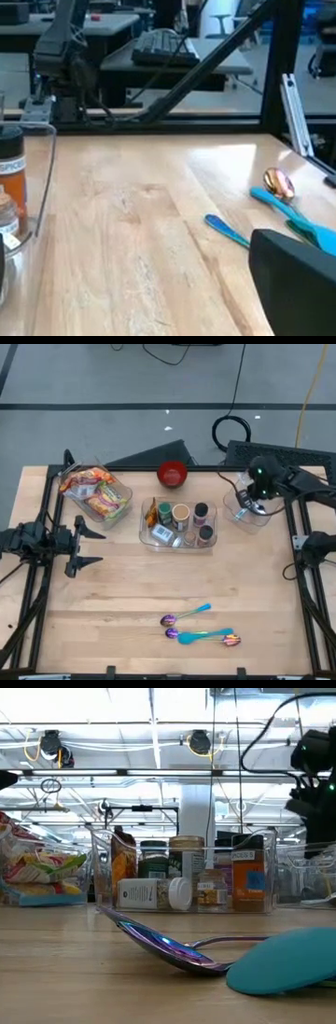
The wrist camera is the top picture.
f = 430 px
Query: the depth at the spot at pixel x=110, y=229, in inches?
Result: about 18.0 in
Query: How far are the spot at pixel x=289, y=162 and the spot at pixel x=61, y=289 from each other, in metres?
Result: about 0.426 m
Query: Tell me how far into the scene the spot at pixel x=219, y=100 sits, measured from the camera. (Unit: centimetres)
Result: about 97.5 cm
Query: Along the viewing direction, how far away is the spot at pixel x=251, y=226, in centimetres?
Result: about 49.0 cm
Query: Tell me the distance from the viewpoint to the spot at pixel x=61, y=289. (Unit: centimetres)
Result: about 36.0 cm
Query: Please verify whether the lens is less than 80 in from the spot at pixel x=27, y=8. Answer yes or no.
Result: yes
